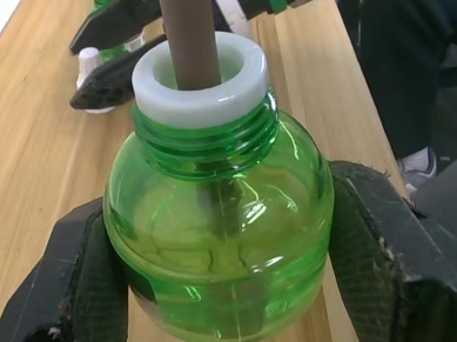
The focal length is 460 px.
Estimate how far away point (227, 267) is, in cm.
7.8
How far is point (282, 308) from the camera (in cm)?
8.7
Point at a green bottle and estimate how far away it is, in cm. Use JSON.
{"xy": [217, 242], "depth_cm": 7.7}
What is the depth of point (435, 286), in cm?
6.1
